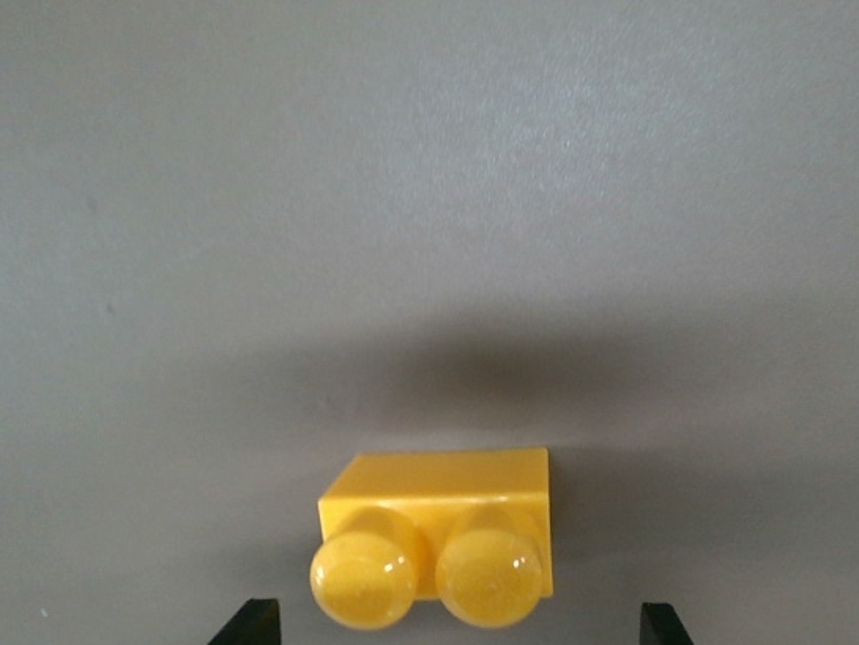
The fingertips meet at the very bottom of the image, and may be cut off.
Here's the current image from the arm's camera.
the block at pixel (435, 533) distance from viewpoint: 16 centimetres.
